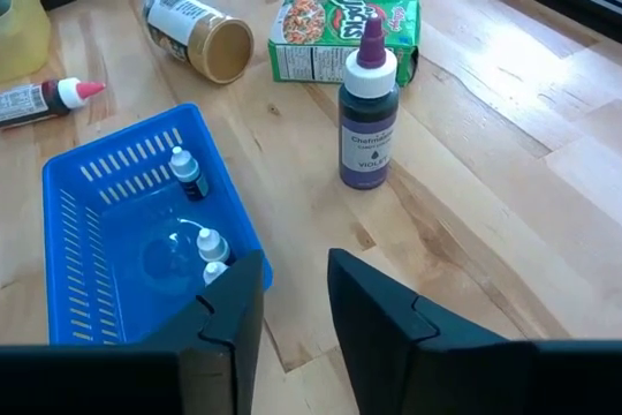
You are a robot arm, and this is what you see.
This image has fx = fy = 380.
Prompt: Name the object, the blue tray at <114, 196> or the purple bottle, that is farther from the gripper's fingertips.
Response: the blue tray

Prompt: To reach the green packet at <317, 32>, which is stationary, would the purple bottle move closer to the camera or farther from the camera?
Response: farther

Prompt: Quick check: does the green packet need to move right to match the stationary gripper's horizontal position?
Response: no

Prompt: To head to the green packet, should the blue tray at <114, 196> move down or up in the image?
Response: up

